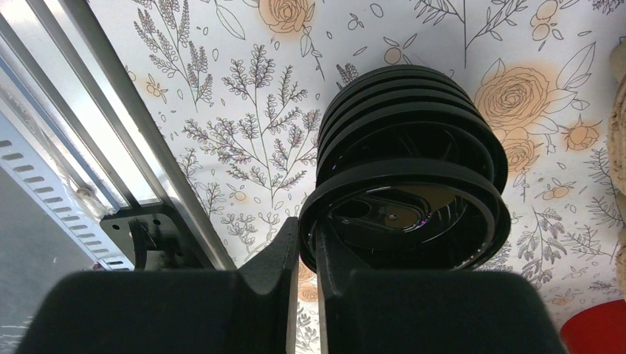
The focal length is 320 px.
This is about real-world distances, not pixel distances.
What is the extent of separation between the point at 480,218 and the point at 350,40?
0.114 m

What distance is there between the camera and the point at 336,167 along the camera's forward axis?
0.141m

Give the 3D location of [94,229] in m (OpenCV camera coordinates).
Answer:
(-0.199, 0.045, 0.284)

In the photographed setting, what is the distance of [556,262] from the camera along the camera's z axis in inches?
10.60

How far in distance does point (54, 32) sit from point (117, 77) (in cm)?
3.7

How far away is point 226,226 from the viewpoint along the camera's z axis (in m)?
0.271

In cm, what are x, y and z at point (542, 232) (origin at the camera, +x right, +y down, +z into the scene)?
(18.1, 4.2, 25.0)

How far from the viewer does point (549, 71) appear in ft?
0.581

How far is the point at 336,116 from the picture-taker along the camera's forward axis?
154 millimetres

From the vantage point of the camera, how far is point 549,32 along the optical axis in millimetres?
165

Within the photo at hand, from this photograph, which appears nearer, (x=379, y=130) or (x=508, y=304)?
(x=508, y=304)

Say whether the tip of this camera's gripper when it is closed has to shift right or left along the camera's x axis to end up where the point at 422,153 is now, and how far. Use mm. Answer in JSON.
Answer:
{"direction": "right", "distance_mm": 49}

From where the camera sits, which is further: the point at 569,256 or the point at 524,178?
the point at 569,256

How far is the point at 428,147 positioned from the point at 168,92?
0.161 metres

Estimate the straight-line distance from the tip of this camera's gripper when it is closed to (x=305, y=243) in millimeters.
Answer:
12

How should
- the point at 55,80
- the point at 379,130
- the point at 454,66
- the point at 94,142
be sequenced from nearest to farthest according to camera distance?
the point at 379,130, the point at 454,66, the point at 55,80, the point at 94,142

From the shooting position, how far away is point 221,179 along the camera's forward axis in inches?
9.46

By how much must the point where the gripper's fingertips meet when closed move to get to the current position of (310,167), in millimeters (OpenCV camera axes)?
(-1, -28, 78)

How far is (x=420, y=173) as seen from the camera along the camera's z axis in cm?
11.7

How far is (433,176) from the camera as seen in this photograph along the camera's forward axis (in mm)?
117

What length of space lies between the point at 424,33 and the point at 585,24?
0.081 m

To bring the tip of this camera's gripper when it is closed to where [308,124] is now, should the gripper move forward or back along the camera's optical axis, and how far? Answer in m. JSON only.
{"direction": "forward", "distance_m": 0.058}

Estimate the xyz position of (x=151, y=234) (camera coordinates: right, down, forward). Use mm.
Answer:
(-144, 48, 279)

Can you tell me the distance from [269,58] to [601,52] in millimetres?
181

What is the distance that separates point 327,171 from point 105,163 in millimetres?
189

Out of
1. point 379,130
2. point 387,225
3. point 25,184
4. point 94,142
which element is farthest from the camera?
point 25,184

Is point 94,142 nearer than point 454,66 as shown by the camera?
No
